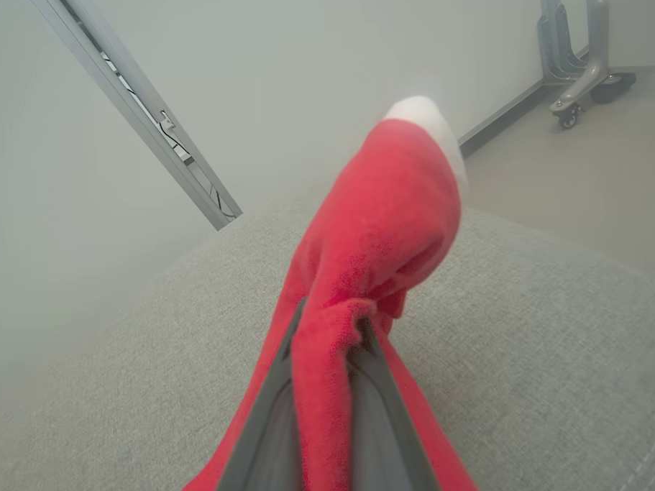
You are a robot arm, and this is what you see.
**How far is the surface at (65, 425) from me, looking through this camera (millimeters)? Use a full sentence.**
The distance from the camera to the surface at (65, 425) is 275 mm.

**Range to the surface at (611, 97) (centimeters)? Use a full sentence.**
From the lens, the surface at (611, 97) is about 89.8 cm away.

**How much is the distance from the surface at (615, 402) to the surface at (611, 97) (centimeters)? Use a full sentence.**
From the surface at (615, 402) to the surface at (611, 97) it is 104.1 cm.

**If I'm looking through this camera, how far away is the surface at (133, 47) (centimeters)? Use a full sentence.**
The depth of the surface at (133, 47) is 61.2 cm.

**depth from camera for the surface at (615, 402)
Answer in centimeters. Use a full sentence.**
The surface at (615, 402) has a depth from the camera of 15.3 cm.

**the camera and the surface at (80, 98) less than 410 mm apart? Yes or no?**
No.

